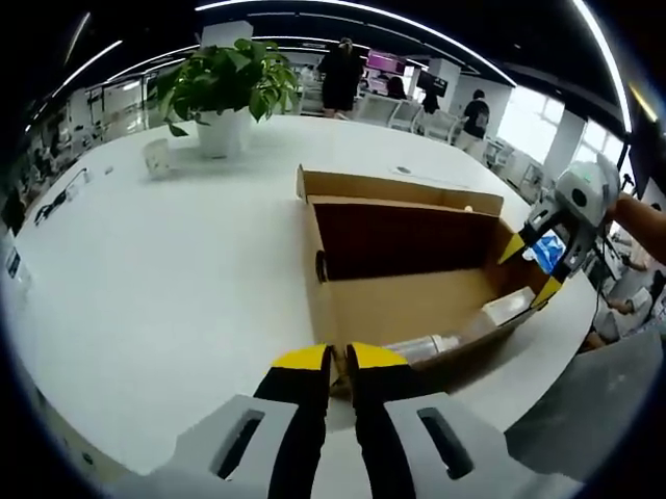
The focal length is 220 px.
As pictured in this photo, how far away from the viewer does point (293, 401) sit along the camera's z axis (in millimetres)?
62

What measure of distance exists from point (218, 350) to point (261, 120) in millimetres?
910

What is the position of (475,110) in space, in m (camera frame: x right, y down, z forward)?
(2.138, -2.173, 2.523)

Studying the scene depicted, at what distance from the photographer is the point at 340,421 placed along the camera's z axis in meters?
0.144

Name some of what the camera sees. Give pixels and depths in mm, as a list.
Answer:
- worktop (156,271): 206 mm

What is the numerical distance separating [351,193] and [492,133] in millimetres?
6198

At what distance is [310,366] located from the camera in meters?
0.085

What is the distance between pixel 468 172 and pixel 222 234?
875mm

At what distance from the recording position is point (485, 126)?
262.7 cm

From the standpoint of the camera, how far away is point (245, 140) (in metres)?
0.482

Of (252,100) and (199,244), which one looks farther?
(252,100)

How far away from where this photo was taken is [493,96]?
378.0 cm

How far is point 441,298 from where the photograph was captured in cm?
25.0

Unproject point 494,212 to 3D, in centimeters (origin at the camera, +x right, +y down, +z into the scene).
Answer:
(25.0, -5.6, 29.2)

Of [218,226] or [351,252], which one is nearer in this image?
[351,252]

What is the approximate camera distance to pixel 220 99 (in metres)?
0.317

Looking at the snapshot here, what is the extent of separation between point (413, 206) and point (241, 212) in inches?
9.78
